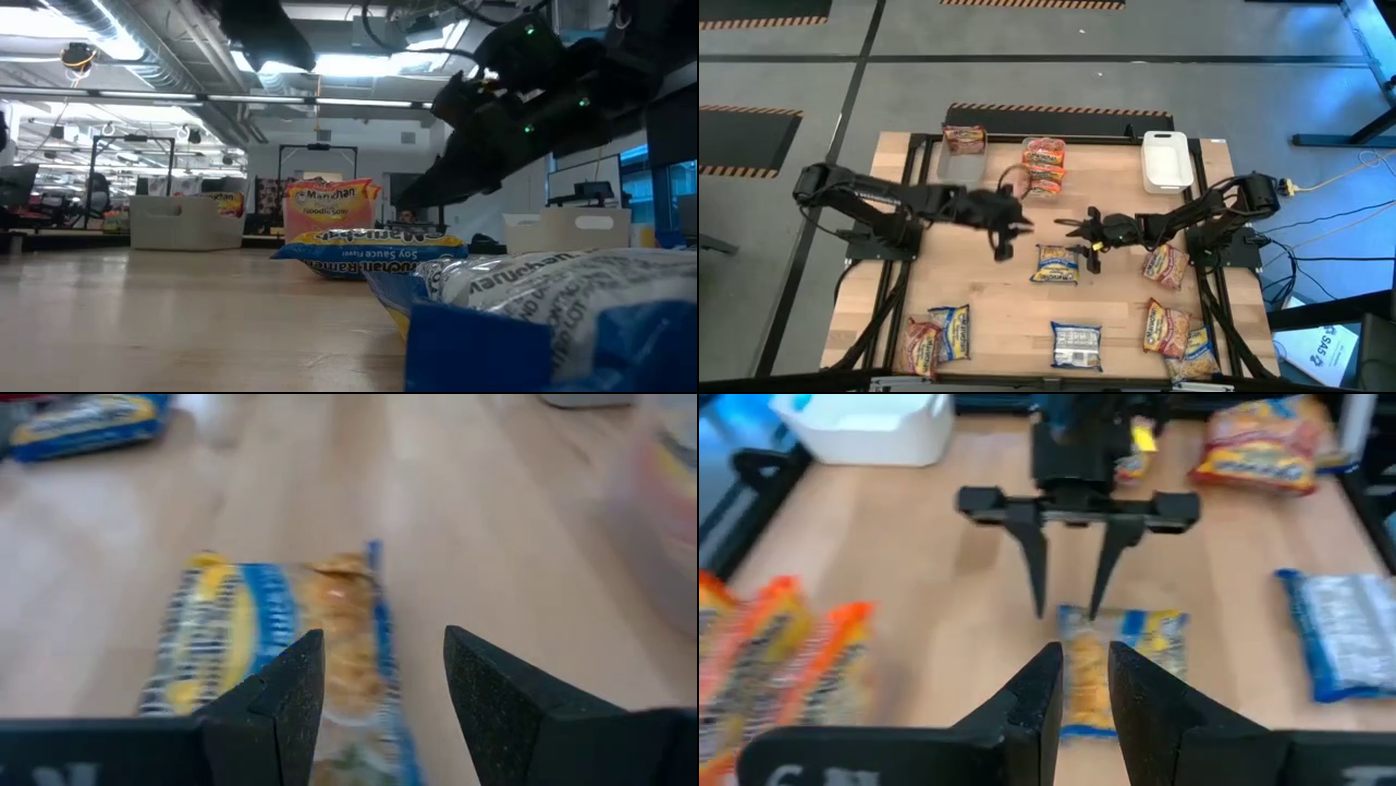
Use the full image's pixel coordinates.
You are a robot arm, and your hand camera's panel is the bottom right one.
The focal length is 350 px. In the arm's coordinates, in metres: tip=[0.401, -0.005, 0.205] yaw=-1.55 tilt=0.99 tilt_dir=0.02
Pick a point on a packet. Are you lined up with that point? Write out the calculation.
Packet: pixel (1089, 671)
Spot straight below the gripper: (1066, 776)
Offset right in the picture ~ 0.020 m
Offset up in the picture ~ 0.074 m
Picture right, in the arm's axes = (cos(yaw), sin(yaw)) = (cos(-1.55), sin(-1.55)) = (0.021, -1.000)
Picture up, in the arm's axes = (-sin(yaw), cos(yaw)) = (1.000, 0.021)
Move = offset right * picture right + offset up * picture up = 0.020 * (0.021, -1.000) + 0.074 * (1.000, 0.021) = (0.074, -0.018) m
Goal = tip + move = (0.401, -0.005) + (0.074, -0.018) = (0.475, -0.023) m
Distance to move = sqrt(0.074**2 + (-0.018)**2) = 0.076 m
Lined up (within 0.02 m)? 0.076 >= 0.02, so no
